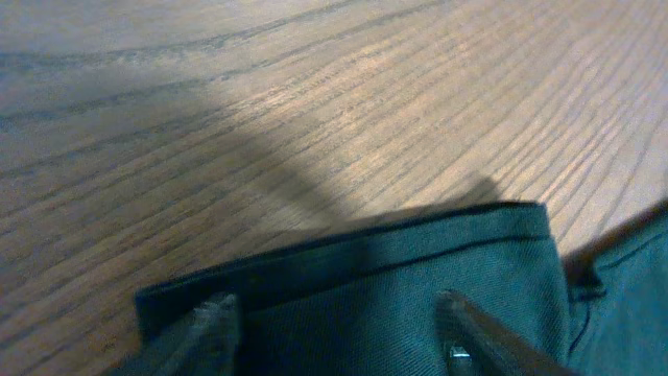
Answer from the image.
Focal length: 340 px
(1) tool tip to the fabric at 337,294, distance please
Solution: around 1.7 cm
